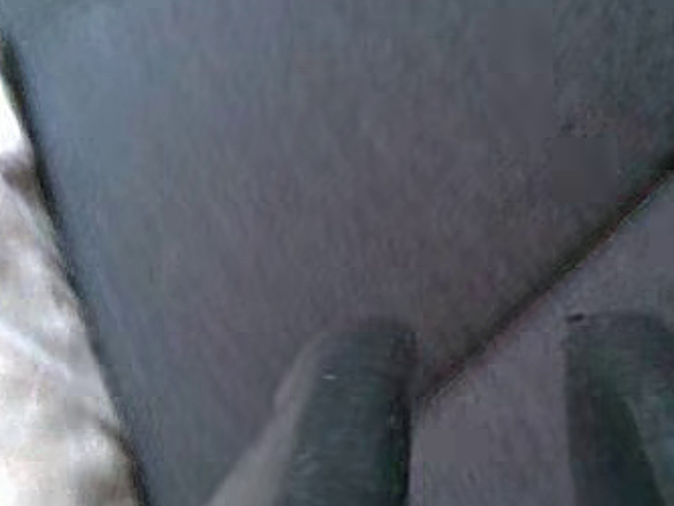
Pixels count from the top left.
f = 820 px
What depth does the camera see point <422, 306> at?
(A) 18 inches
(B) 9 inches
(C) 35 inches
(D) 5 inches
B
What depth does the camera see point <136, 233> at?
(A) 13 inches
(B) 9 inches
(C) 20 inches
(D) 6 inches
A
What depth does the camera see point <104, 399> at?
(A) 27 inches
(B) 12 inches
B
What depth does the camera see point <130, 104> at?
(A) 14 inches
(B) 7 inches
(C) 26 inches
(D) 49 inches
A
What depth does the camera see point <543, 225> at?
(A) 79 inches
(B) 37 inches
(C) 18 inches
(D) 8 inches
D
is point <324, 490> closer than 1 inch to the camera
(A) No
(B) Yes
A
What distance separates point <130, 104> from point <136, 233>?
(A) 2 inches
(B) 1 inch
A
